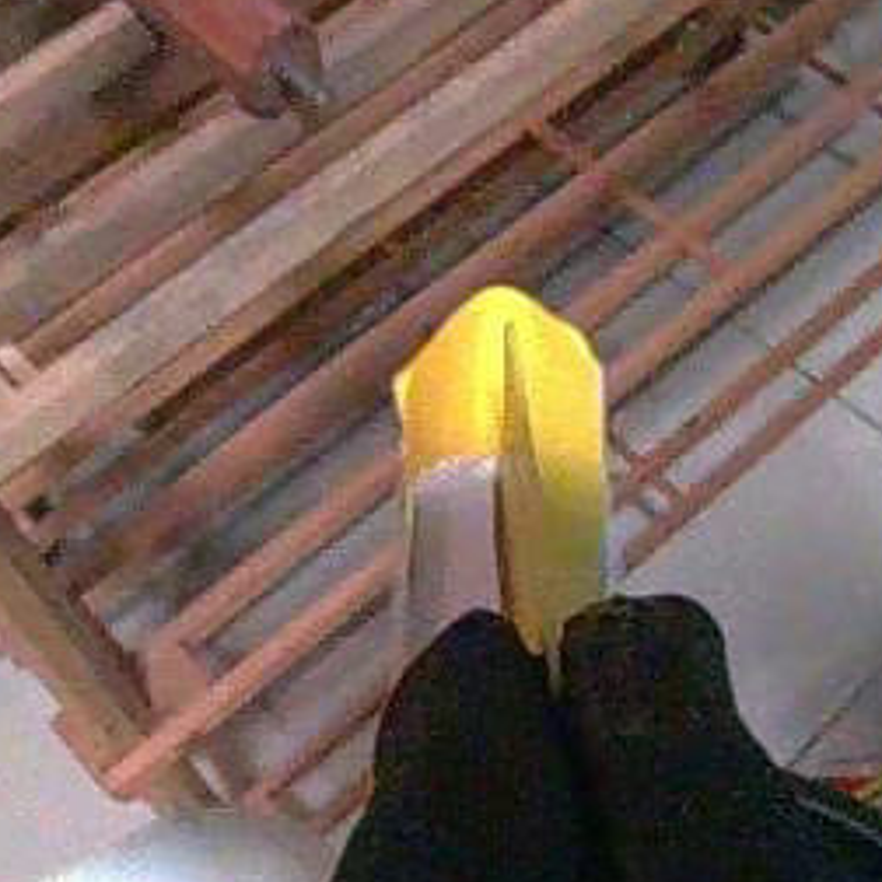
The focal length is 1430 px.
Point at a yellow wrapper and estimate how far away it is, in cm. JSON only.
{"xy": [498, 449], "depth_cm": 12.3}
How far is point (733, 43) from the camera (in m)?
0.850
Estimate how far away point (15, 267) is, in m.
0.313
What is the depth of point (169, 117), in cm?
37.4
